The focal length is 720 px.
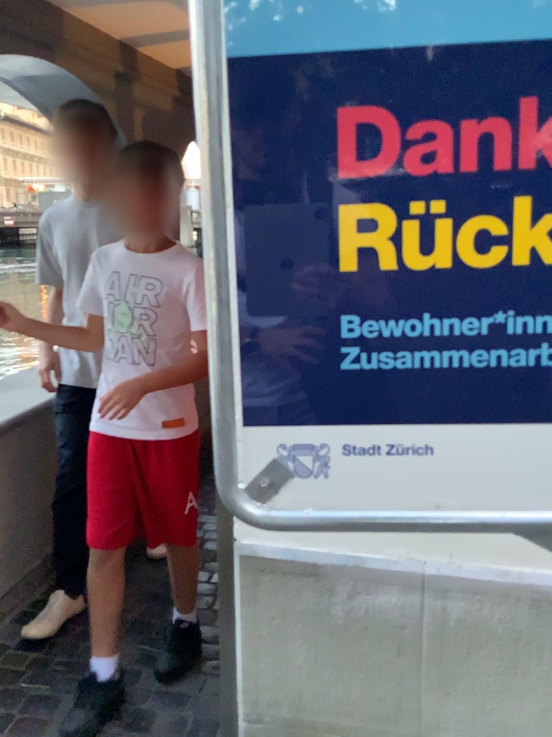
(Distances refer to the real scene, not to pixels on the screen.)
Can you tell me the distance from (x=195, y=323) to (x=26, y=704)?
3.90 feet

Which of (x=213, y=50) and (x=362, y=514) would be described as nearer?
(x=213, y=50)

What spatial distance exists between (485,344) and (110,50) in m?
2.99

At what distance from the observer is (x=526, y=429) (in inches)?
31.0

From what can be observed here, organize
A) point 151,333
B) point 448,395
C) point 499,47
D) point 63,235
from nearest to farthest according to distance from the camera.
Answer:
point 499,47 < point 448,395 < point 151,333 < point 63,235

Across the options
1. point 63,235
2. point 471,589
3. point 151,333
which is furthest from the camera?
point 63,235

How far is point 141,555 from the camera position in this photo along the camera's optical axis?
229 centimetres

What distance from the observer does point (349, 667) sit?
148 centimetres

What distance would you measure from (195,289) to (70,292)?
0.66 meters

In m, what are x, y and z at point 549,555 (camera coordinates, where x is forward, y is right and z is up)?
(1.25, 0.47, -0.32)

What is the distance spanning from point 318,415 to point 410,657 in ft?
2.79

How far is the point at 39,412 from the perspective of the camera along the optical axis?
8.79ft

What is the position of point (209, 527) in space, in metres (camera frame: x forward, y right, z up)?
(1.63, -0.15, -0.36)

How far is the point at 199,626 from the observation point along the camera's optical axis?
2178mm

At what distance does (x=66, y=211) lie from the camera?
2.48m

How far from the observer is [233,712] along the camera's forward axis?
61.9 inches

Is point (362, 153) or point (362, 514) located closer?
point (362, 153)

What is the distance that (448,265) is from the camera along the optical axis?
0.76 m

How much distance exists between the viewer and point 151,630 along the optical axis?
2.30m

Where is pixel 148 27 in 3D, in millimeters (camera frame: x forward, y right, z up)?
(2959, -534, 1429)

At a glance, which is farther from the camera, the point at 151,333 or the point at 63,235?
the point at 63,235

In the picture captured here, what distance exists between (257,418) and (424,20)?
1.47ft

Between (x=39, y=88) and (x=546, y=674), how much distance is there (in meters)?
2.78
